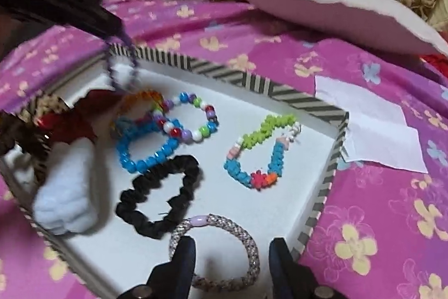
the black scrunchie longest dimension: 7.0 cm
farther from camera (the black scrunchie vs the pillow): The pillow
